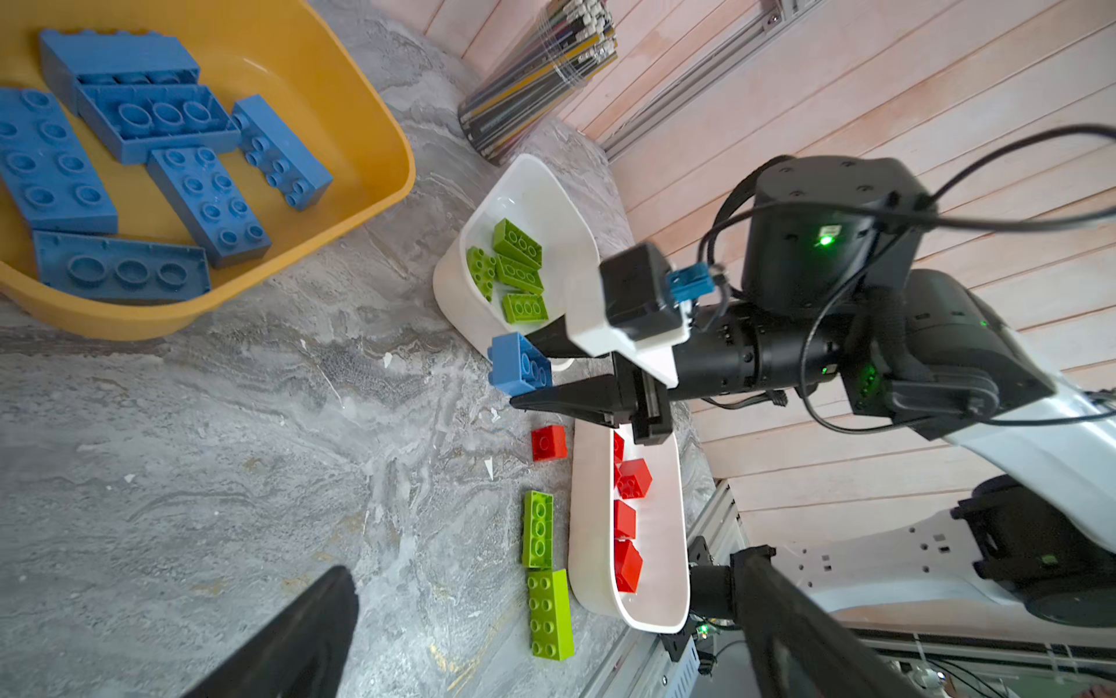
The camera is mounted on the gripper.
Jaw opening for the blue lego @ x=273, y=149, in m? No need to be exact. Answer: Looks like 0.03 metres.
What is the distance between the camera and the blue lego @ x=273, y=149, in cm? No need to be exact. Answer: The camera is 27 centimetres from the blue lego @ x=273, y=149.
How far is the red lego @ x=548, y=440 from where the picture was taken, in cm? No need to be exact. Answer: It's 41 centimetres away.
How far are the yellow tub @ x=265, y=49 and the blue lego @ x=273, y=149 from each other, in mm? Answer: ~92 millimetres
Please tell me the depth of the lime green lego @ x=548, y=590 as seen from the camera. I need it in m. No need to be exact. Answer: 0.35 metres, roughly.
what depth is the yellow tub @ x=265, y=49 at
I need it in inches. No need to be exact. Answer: I'd estimate 12 inches.
